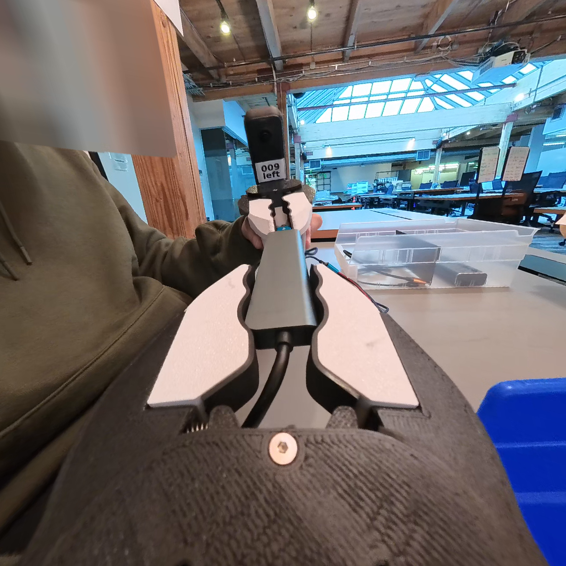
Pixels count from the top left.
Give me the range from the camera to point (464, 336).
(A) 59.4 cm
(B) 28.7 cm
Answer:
(B) 28.7 cm
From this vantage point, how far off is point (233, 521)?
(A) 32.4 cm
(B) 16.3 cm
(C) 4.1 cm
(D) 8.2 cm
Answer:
(C) 4.1 cm
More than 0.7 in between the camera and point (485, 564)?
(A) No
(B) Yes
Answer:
(B) Yes
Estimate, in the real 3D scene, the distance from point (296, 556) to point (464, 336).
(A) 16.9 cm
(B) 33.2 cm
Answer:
(B) 33.2 cm
